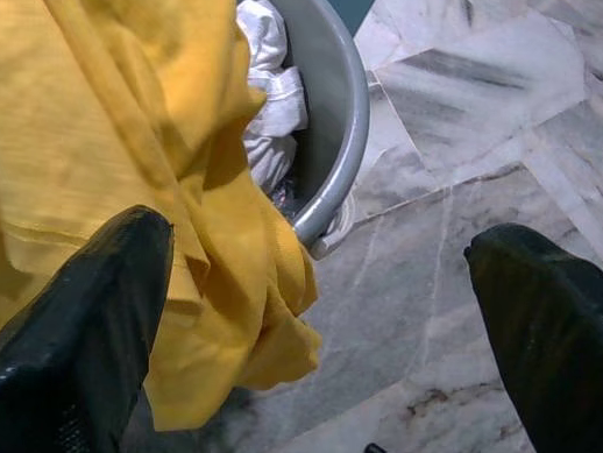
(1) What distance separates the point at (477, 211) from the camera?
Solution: 1.011 metres
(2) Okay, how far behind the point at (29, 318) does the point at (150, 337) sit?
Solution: 0.026 metres
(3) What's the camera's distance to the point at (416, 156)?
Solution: 1.037 metres
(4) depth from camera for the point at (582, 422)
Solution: 0.068 metres
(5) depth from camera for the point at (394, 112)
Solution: 1.075 metres
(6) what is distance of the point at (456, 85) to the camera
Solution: 1.146 metres
